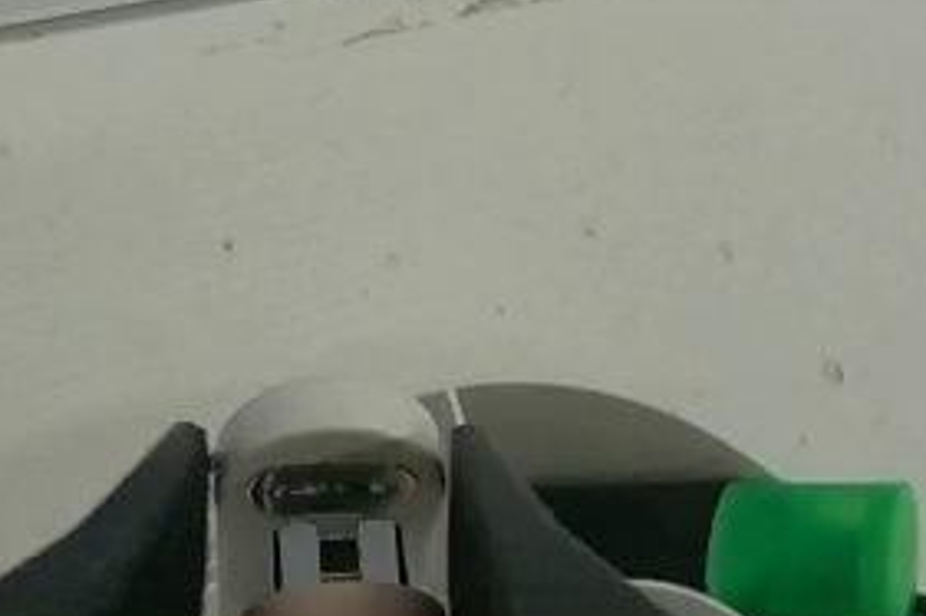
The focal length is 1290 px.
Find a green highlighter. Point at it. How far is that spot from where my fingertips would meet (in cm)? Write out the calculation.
Where the fingertips would meet: pixel (318, 515), depth: about 14.8 cm
Green highlighter: pixel (799, 555), depth: about 21.9 cm
Forward = object depth - fingertip depth = 21.9 - 14.8 = 7.1 cm
Right of the fingertips: about 7.8 cm
Down from the fingertips: about 1.9 cm
Total distance = sqrt(forward^2 + right^2 + down^2) = sqrt(7.1^2 + 7.8^2 + 1.9^2) = 10.7 cm
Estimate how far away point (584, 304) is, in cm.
35.9
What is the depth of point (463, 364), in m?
0.34
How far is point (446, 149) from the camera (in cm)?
36.9
